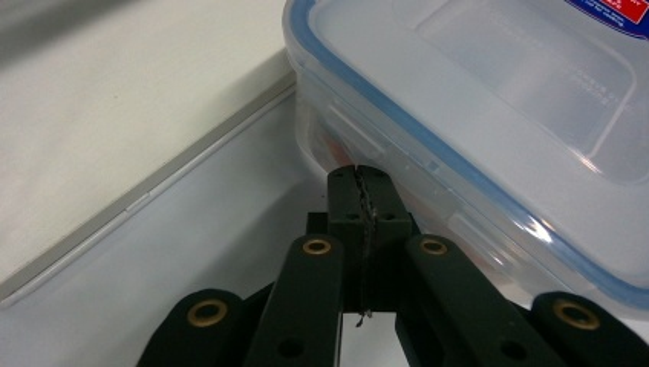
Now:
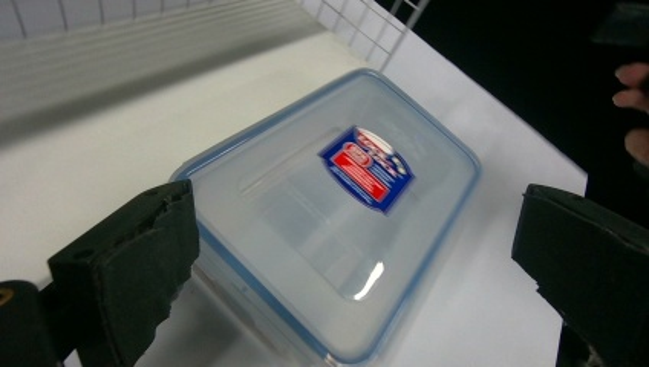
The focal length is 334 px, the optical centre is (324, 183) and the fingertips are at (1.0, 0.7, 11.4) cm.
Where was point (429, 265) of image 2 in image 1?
out of view
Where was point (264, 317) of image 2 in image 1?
[472, 209]
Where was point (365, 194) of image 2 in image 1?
[610, 13]
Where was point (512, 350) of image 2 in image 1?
out of view
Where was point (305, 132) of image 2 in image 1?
out of view
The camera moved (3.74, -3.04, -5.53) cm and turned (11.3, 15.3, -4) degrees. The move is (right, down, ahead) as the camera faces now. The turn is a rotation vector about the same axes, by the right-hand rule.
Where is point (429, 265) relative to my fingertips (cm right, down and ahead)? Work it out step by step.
Same point in image 1: out of view, so can't triangulate
Depth ~ 17.8 cm
Right of the camera = (x - centre x) * depth / focal length = (429 - 324) * 17.8 / 334 = 5.6 cm
Down from the camera = (y - centre y) * depth / focal length = (265 - 183) * 17.8 / 334 = 4.4 cm
From the fingertips = (right, down, depth) - fingertips = (5.6, 4.4, 17.8) - (1.0, 0.7, 11.4) = (4.6, 3.7, 6.4) cm
Between the fingers? no
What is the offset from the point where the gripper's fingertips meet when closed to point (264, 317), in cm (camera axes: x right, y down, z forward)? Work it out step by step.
Same point in image 1: (472, 209)
Lens distortion: small
Corrected for the turn = (472, 209) rotated by (-11.3, -15.3, 4) degrees = (373, 280)
Shift in x = 373 - 264 = 109 px
Pixels from centre = 373 - 324 = 49 px
Depth = (focal length * move right - pixels from centre * move ahead) / shift = (334 * 3.74 - 49 * (-5.53)) / 109 = (1249.16 - (-270.97)) / 109 = 1520.13 / 109 = 13.9 cm
Right of the camera = (x - centre x) * depth / focal length = (264 - 324) * 13.9 / 334 = -2.5 cm
Down from the camera = (y - centre y) * depth / focal length = (317 - 183) * 13.9 / 334 = 5.6 cm
From the fingertips = (right, down, depth) - fingertips = (-2.5, 5.6, 13.9) - (1.0, 0.7, 11.4) = (-3.5, 4.9, 2.5) cm
Between the fingers? no
